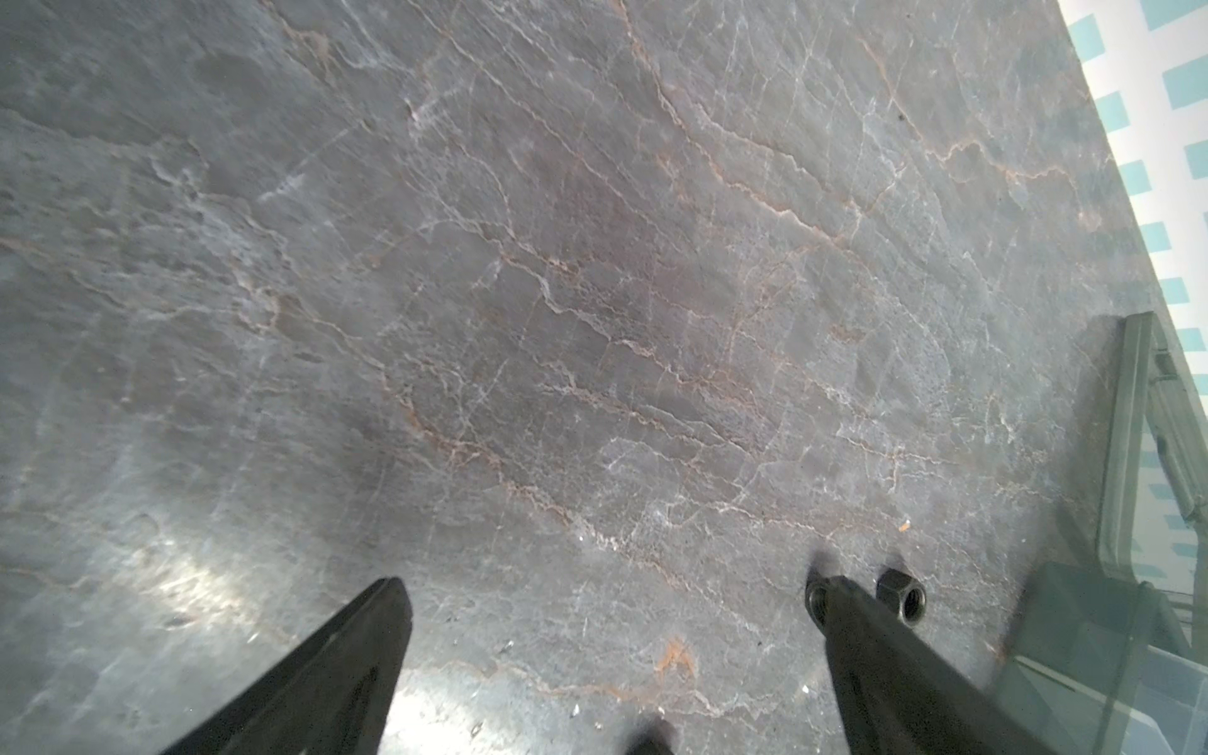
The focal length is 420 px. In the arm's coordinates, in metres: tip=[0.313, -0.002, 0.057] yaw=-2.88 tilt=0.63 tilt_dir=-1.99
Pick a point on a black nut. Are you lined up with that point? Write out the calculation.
Black nut: at (900, 591)
Spot straight below the gripper: (544, 532)
Offset right in the picture ≈ 0.168 m
Offset up in the picture ≈ -0.047 m
Picture right, in the arm's axes = (cos(yaw), sin(yaw)) = (cos(-2.88), sin(-2.88)) = (-0.966, -0.259)
Picture up, in the arm's axes = (-sin(yaw), cos(yaw)) = (0.259, -0.966)
Move = offset right × picture right + offset up × picture up = 0.168 × (-0.966, -0.259) + (-0.047) × (0.259, -0.966) = (-0.174, 0.002) m
Target = tip + move = (0.313, -0.002) + (-0.174, 0.002) = (0.139, 0.000) m
Length of the move = √((-0.174)² + 0.002²) = 0.174 m
Lined up (within 0.02 m)? 0.174 ≥ 0.02, so no
